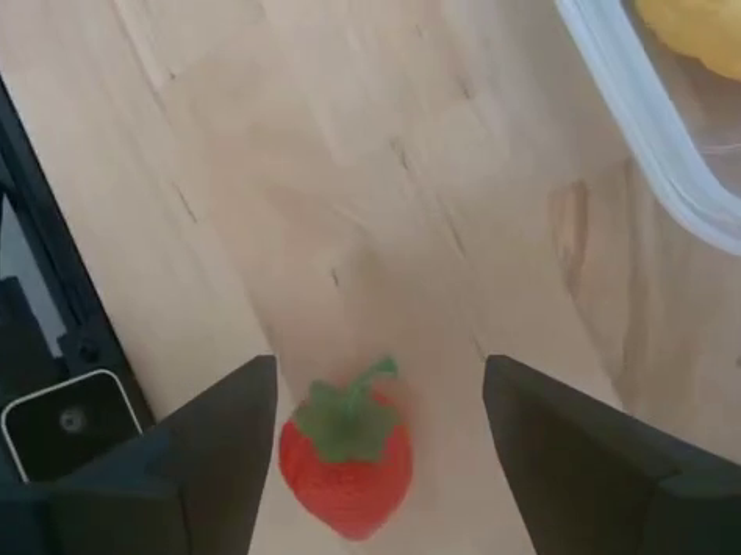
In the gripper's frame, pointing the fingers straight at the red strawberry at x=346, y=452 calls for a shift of 0.3 inches left and 1.5 inches down.
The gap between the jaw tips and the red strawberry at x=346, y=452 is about 1.7 inches.
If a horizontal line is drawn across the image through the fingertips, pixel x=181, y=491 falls below it.
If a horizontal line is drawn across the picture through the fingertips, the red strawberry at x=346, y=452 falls below it.
